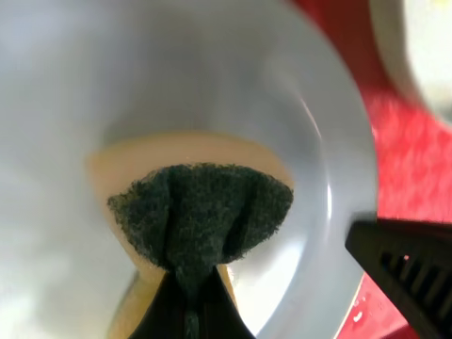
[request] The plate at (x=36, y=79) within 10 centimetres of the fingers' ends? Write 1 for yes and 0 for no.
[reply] 1
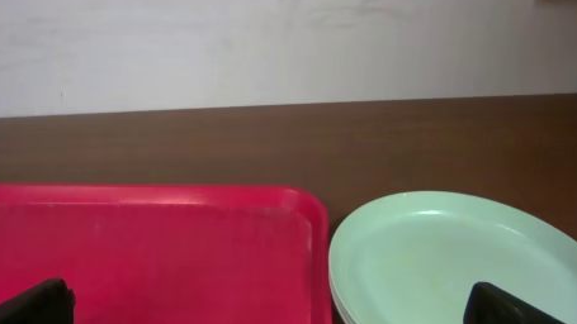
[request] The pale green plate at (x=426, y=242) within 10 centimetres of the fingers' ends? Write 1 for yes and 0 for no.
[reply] 0
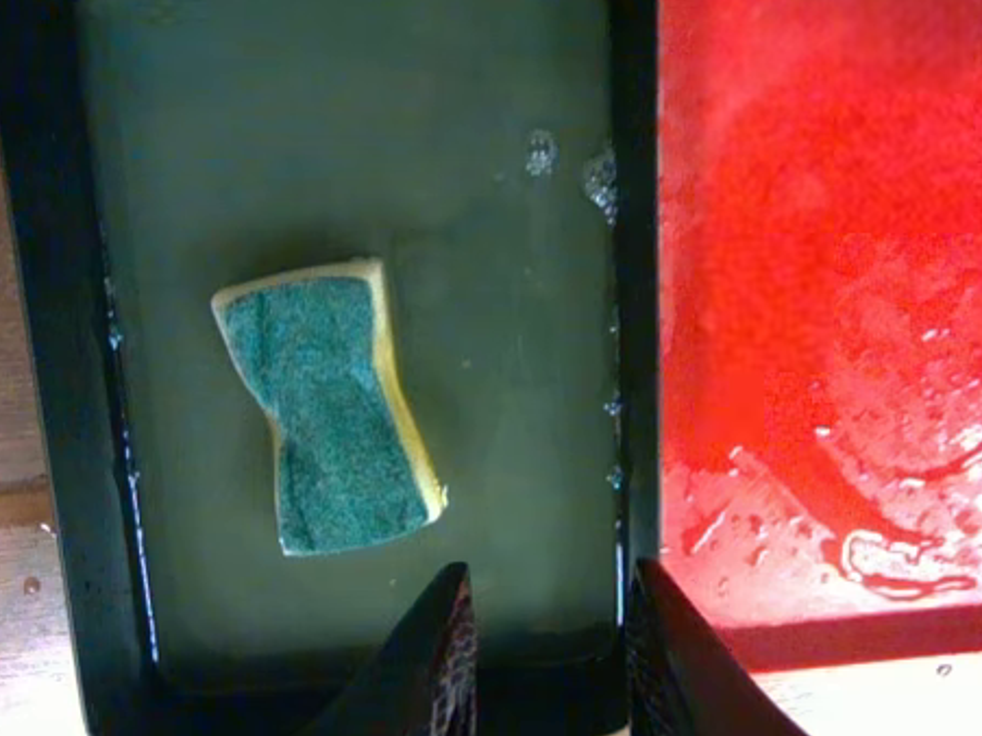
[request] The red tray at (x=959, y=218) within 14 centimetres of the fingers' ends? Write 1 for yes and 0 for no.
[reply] 0
